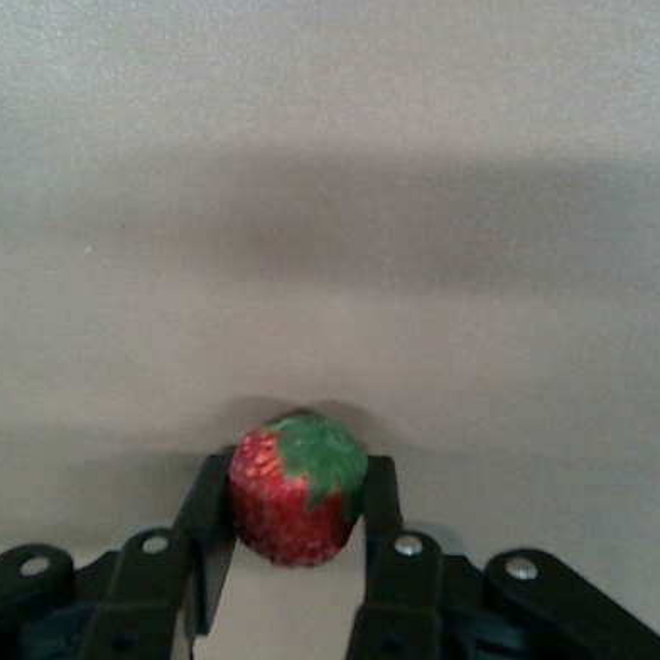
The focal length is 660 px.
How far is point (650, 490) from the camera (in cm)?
17.1
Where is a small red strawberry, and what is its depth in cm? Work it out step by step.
Pixel: (297, 470)
Edge pixels: (285, 563), (305, 413)
Size in the image = sqrt((305 - 285)^2 + (563 - 413)^2) = 151 px
Physical size ≈ 3.3 cm
Depth = focal length * physical size / size in the image = 660 * 3.3 / 151 = 14.4 cm
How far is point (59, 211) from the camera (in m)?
0.14
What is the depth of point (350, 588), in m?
0.17
